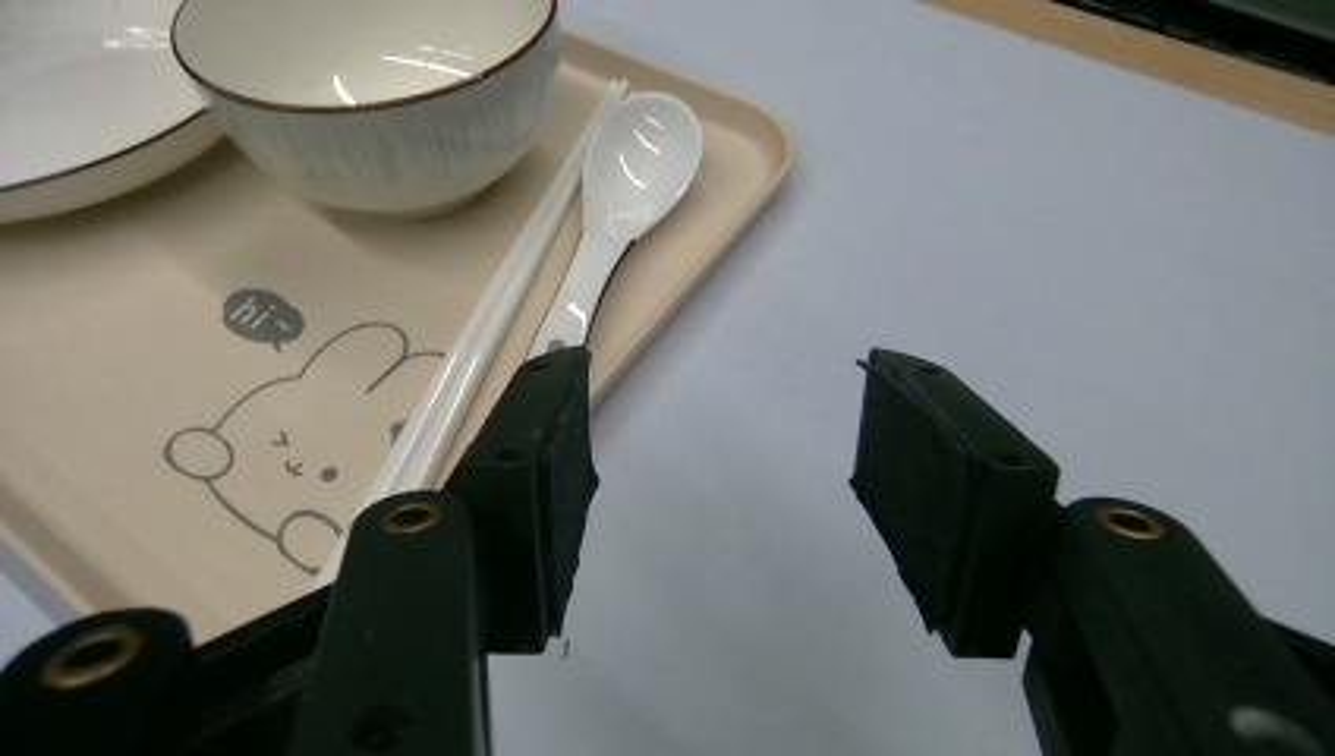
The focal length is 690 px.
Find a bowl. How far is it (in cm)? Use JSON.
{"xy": [401, 127], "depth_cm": 18.9}
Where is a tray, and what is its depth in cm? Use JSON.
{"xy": [234, 319], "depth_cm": 22.2}
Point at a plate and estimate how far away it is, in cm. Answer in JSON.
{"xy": [105, 118], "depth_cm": 27.8}
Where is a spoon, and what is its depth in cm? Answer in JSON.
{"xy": [647, 146], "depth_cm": 25.4}
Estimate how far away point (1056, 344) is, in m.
0.228
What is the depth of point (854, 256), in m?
0.248
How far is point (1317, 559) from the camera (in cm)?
18.8
